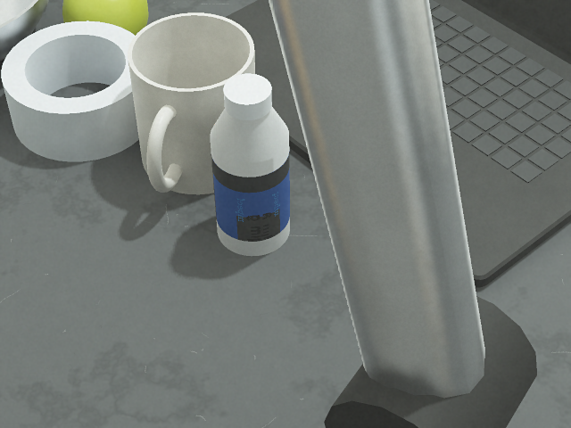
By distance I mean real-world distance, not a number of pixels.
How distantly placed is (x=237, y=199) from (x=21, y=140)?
21.1 cm

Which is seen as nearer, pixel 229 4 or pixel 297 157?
pixel 297 157

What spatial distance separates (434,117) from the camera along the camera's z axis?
0.434m

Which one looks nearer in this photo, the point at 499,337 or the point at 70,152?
the point at 499,337

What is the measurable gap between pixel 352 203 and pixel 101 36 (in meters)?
0.465

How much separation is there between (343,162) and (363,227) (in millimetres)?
34

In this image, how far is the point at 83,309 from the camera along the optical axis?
734 millimetres

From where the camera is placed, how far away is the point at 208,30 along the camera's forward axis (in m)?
0.803

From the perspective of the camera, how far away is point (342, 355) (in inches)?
27.80

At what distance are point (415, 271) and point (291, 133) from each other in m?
0.380

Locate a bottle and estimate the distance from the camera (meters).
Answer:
[251,168], 0.705 meters

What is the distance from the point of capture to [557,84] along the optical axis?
2.858ft

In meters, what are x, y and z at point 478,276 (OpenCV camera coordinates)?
(0.128, 0.042, 0.736)

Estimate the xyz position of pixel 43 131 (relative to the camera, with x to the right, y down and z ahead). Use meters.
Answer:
(-0.178, -0.061, 0.815)

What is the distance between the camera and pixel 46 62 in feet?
2.840

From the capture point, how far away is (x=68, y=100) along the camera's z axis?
807mm

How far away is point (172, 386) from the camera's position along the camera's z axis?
27.19 inches
